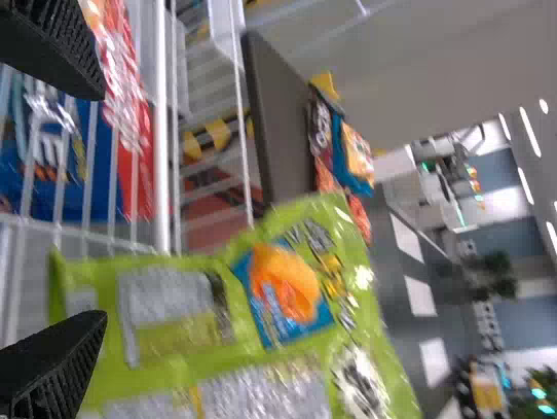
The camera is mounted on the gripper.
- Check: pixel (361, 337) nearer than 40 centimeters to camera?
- Yes
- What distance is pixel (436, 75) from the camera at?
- The camera is 161.2 centimeters from pixel (436, 75).
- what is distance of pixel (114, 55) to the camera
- Around 39.4 centimeters.
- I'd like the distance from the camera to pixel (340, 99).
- Maybe 170.0 centimeters.
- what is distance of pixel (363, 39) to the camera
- Roughly 153.1 centimeters from the viewpoint.
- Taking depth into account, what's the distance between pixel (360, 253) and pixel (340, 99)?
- Approximately 150.7 centimeters.
